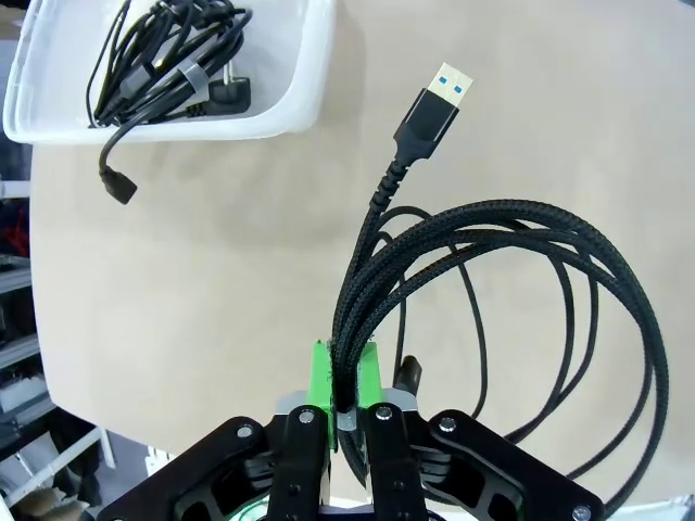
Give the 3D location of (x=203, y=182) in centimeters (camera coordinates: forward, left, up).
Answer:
(36.2, 14.0, 8.3)

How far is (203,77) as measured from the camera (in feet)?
0.76

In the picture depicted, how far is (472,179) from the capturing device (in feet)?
1.05

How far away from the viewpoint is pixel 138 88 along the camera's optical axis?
0.767 ft

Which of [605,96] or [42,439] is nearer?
[605,96]

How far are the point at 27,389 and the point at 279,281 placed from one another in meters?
1.83

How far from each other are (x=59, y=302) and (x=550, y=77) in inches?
24.46

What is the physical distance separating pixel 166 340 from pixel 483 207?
0.38m

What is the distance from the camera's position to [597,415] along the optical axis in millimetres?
328

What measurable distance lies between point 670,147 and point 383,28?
0.986 feet

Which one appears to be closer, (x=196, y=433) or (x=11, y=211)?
(x=196, y=433)

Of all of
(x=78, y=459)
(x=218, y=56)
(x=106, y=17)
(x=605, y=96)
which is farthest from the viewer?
(x=78, y=459)

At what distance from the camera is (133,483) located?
5.315ft

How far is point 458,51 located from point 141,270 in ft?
1.27

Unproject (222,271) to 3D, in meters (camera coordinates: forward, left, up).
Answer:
(0.373, 0.122, -0.004)

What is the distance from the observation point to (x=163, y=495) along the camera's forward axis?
76 mm

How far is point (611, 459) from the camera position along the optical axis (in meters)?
0.33

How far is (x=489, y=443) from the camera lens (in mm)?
92

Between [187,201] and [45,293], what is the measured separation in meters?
0.28

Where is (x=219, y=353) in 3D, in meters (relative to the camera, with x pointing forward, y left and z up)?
(0.388, 0.131, -0.089)

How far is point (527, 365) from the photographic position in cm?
33.4

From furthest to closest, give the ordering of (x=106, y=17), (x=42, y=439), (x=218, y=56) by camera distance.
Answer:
(x=42, y=439) → (x=106, y=17) → (x=218, y=56)

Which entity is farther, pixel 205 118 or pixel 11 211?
pixel 11 211
